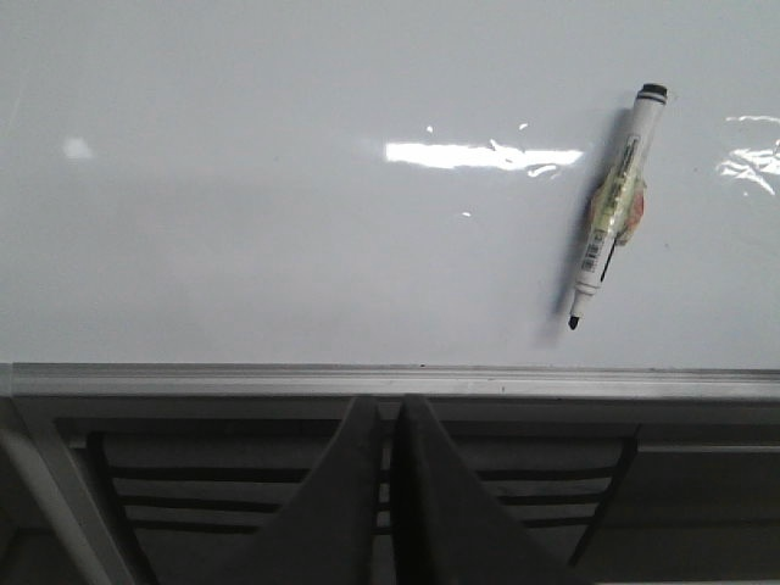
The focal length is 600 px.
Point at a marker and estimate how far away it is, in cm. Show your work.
Location: (613, 200)
Edge pixels: (569, 326), (656, 84)
Apparent size = √((656 - 569)² + (326 - 84)²) = 257 px
True size ≈ 13.5 cm
Distance = focal length · true size / apparent size = 600 · 13.5 / 257 = 31.5 cm
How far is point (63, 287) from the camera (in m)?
0.337
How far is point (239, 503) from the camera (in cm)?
47.1
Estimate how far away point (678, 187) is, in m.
0.345
